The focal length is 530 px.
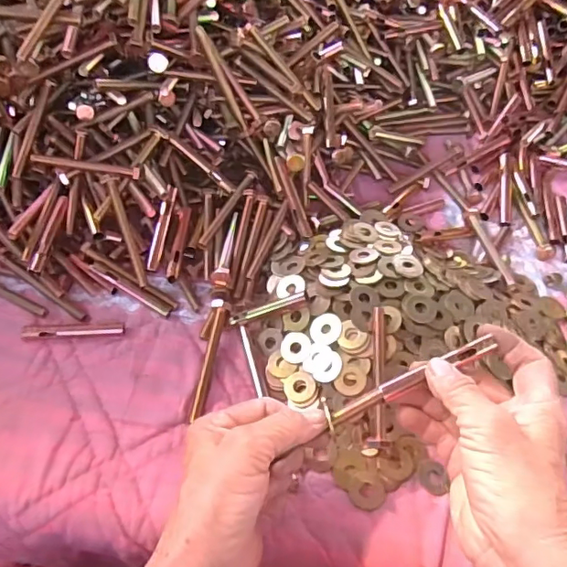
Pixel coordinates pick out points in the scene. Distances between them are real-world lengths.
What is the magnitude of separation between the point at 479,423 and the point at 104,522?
0.255m

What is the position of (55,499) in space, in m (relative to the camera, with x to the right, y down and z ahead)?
(-0.157, 0.149, 0.365)

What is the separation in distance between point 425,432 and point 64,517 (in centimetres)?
25.0

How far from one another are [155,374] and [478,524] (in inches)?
10.41

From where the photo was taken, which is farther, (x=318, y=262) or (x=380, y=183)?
(x=380, y=183)

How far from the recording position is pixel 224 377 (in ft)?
1.410

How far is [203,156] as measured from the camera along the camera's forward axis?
0.529 meters

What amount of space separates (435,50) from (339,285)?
37.5 centimetres

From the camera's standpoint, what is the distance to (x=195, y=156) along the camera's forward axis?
52.4 cm

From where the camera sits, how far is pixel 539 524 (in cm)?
25.0

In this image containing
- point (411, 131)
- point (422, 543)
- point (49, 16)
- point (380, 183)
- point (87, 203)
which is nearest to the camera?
point (422, 543)

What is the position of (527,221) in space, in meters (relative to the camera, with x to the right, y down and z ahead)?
(0.246, -0.062, 0.536)

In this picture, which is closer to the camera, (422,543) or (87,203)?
(422,543)

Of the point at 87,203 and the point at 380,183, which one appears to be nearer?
the point at 87,203

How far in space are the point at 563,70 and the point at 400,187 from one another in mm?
285

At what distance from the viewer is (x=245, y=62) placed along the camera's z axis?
540 mm

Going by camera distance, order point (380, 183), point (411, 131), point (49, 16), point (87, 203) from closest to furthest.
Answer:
point (49, 16)
point (87, 203)
point (380, 183)
point (411, 131)

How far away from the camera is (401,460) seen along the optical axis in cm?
38.8

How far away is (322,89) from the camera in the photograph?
0.551 meters

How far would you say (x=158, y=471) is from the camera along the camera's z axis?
1.245 ft

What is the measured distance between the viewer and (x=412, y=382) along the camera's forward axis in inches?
12.97

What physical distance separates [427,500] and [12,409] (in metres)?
0.318

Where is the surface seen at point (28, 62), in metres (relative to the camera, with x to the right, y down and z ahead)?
(-0.213, -0.185, 0.444)
